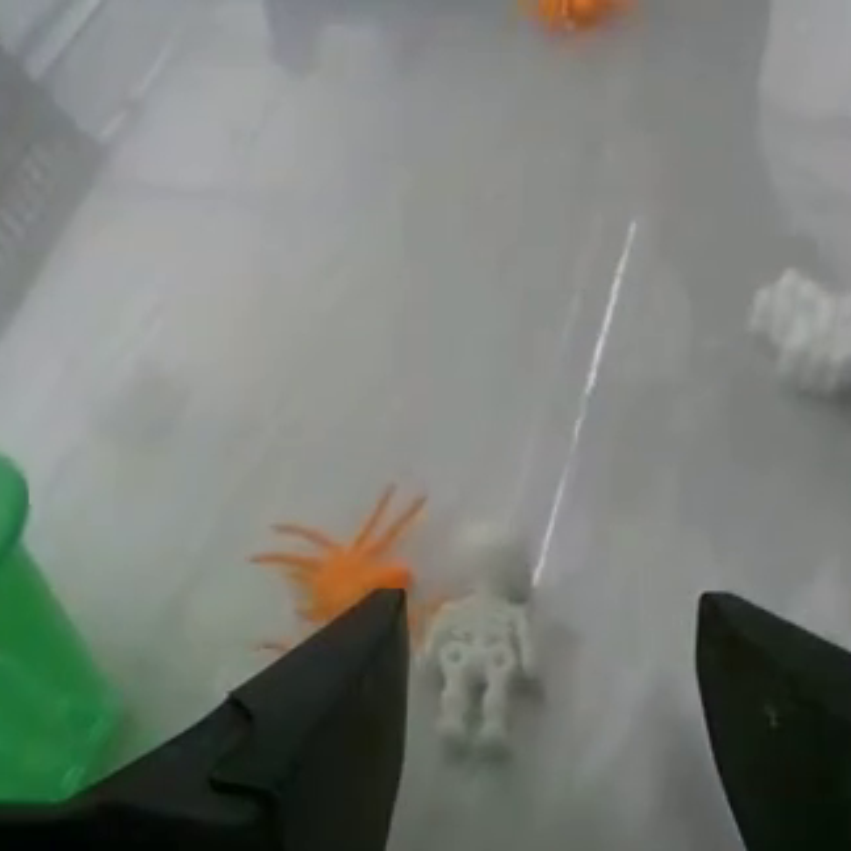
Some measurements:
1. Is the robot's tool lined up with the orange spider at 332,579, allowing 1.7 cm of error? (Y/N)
N
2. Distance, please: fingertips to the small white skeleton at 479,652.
2 cm in a straight line.
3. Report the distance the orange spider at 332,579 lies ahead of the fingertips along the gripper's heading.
Still 3 cm.
